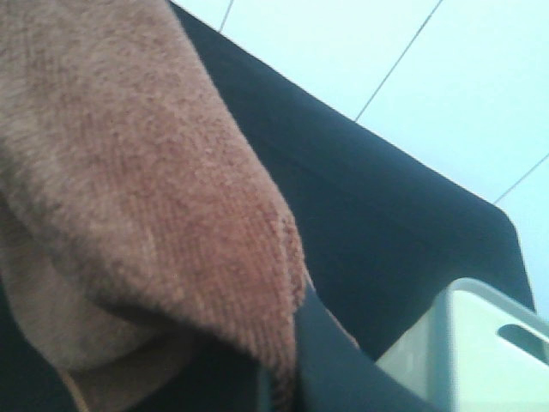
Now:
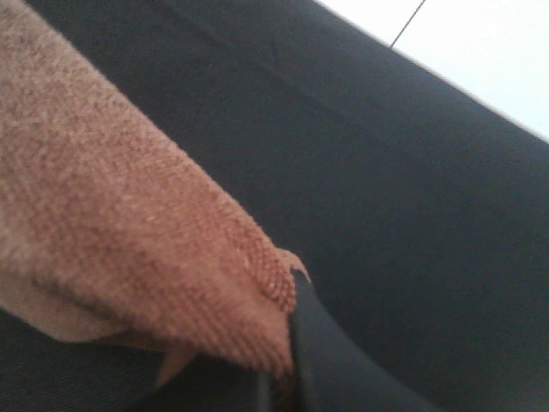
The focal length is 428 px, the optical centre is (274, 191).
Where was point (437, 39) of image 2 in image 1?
[375, 116]
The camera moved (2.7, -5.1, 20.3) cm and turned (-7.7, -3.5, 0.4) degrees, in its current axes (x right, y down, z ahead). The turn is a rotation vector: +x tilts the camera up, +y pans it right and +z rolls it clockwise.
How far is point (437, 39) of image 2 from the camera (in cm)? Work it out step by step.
Match in image 1: (375, 116)
Lens distortion: small
With the camera's turn undone = (375, 116) rotated by (7.7, 3.5, -0.4) degrees = (406, 52)
Shift in x = 406 - 437 = -31 px
Pixels from centre = 406 - 274 = 132 px
Depth = (focal length · move right - pixels from centre · move ahead) / shift = (428 · 2.7 - 132 · 20.3) / (-31) = (1155.6 - 2679.6) / (-31) = -1524 / (-31) = 49.2 cm
